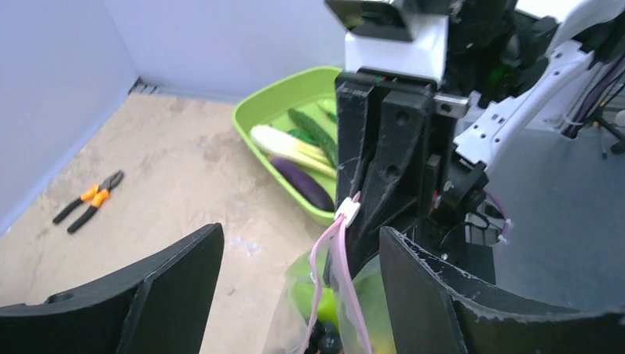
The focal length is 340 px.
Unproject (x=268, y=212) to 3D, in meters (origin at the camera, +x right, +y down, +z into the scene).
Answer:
(-0.080, 0.064, 0.614)

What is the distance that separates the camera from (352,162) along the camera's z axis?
0.207 meters

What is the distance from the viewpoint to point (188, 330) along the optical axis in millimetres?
108

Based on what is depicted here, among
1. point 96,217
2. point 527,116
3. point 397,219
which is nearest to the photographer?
point 397,219

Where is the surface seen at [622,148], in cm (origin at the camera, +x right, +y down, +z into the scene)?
(60.6, -5.5, 64.8)

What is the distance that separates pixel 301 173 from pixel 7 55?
0.553m

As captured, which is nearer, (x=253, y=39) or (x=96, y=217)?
(x=96, y=217)

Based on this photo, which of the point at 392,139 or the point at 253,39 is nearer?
the point at 392,139

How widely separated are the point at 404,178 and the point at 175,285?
16.0 centimetres

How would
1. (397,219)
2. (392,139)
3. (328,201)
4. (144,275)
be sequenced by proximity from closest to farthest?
(144,275), (392,139), (397,219), (328,201)

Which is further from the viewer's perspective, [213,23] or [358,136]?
[213,23]

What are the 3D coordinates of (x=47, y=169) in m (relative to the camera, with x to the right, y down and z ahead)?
(-0.540, -0.014, 0.690)

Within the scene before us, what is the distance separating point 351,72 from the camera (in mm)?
208

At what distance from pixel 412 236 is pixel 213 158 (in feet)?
1.789

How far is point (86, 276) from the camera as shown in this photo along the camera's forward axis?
55.1 centimetres

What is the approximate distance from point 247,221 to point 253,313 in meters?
0.161

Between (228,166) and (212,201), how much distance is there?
0.088m

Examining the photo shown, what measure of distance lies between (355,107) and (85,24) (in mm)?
794

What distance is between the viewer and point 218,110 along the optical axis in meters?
0.801

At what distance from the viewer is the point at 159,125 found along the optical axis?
775mm

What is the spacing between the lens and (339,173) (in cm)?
21.2

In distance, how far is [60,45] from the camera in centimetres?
68.2

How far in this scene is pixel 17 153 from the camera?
632 millimetres
